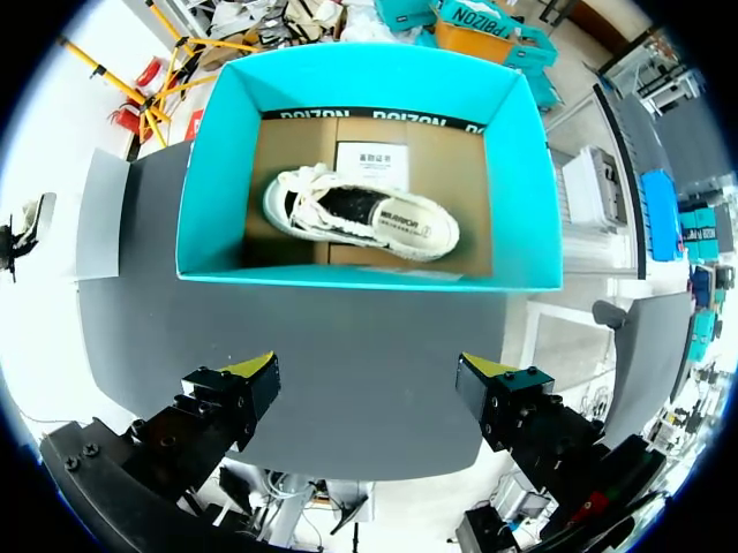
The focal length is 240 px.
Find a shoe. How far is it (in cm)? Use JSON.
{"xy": [316, 206], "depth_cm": 25.6}
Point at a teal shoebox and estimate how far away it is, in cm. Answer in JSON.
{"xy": [381, 81], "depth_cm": 25.4}
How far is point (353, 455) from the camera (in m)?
0.351
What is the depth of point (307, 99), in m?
0.292
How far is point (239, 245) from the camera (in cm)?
32.4
